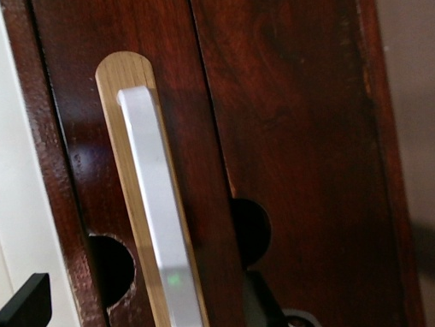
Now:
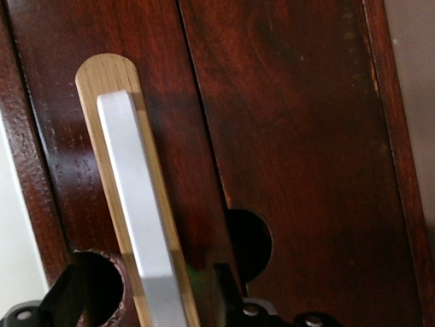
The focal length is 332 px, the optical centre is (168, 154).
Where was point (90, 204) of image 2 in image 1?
[106, 191]
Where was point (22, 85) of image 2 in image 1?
[45, 78]
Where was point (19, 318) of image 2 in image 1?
on the gripper
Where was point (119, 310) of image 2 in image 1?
[130, 290]
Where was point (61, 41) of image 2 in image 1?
[83, 39]
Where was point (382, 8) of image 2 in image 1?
[375, 17]
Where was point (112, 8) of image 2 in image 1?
[130, 9]
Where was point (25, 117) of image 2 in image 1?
[47, 109]
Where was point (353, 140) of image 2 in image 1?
[347, 138]
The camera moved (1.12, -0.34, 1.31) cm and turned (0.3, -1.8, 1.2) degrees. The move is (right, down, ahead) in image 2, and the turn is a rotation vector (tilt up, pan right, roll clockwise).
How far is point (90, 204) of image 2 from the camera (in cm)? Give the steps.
Same point in image 1: (106, 191)
Lens distortion: small
Corrected for the turn = (106, 191) rotated by (-0.3, 1.8, -1.2) degrees = (118, 194)
Disparity in x = 118 - 90 = 28 px
Pixels from centre = 118 - 168 = -50 px
Depth = (focal length * move right - pixels from centre * move ahead) / disparity = (332 * 1.12 - (-50) * 1.31) / 28 = (371.84 - (-65.5)) / 28 = 437.34 / 28 = 15.6 cm
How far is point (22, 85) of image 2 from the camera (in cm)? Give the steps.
Same point in image 1: (45, 78)
Lens distortion: small
Corrected for the turn = (45, 78) rotated by (-0.3, 1.8, -1.2) degrees = (55, 83)
Disparity in x = 55 - 22 = 33 px
Pixels from centre = 55 - 168 = -113 px
Depth = (focal length * move right - pixels from centre * move ahead) / disparity = (332 * 1.12 - (-113) * 1.31) / 33 = (371.84 - (-148.03)) / 33 = 519.87 / 33 = 15.8 cm
